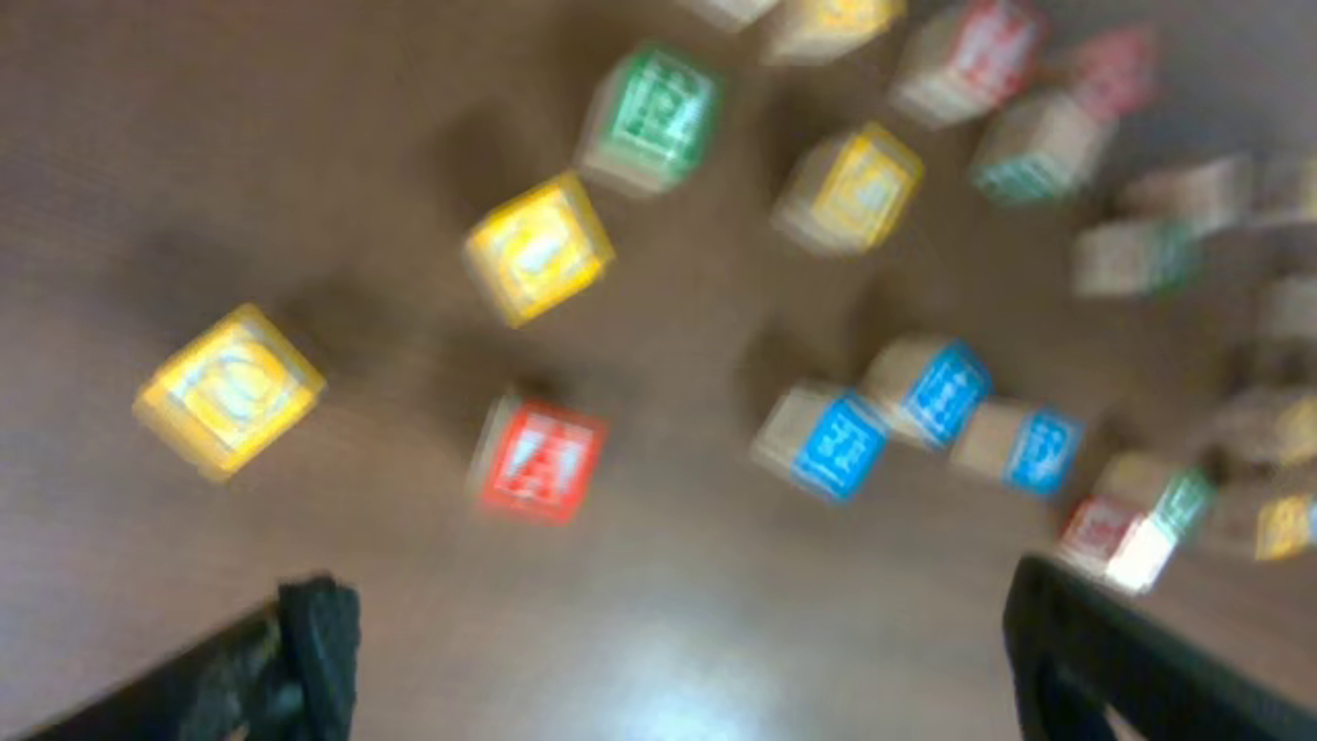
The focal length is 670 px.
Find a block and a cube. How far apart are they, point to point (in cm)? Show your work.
Block: at (235, 390), depth ≈ 18.0 cm
Cube: at (838, 208), depth ≈ 24.0 cm
Gap across the image ≈ 19.1 cm
Depth gap = 24.0 - 18.0 = 6.0 cm
Distance = √(gap across the image² + depth gap²) = √(19.1² + 6.0²) = 20.0 cm
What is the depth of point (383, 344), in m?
0.22
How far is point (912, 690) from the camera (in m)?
0.33
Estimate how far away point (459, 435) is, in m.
0.23
